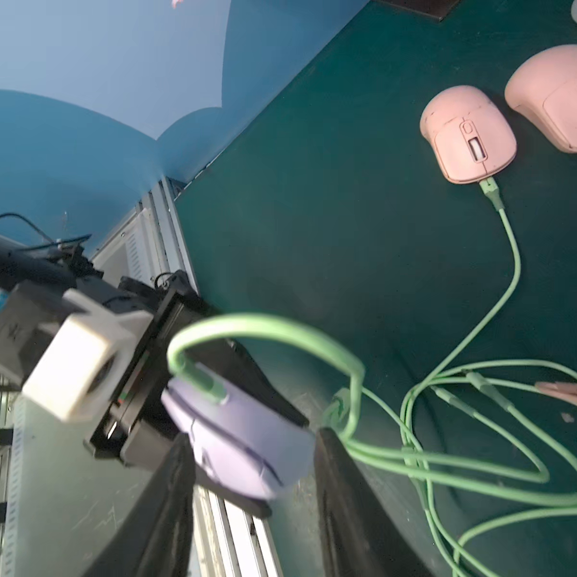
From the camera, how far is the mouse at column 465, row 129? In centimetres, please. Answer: 29.9 centimeters
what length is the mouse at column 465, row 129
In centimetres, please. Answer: 9.2 centimeters
